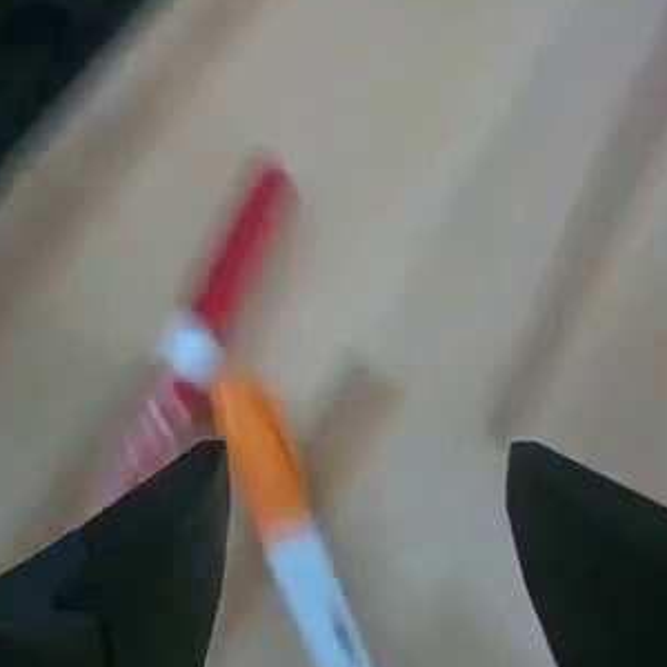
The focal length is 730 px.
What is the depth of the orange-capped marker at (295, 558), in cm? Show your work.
Actual span: about 1.3 cm
Endpoints: (269, 568), (325, 547)
Apparent span = sqrt((325 - 269)^2 + (568 - 547)^2) = 60 px
Depth = focal length * actual span / apparent span = 730 * 1.3 / 60 = 15.8 cm
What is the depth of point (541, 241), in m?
0.182
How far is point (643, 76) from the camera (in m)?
0.199
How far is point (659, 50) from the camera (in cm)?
20.2
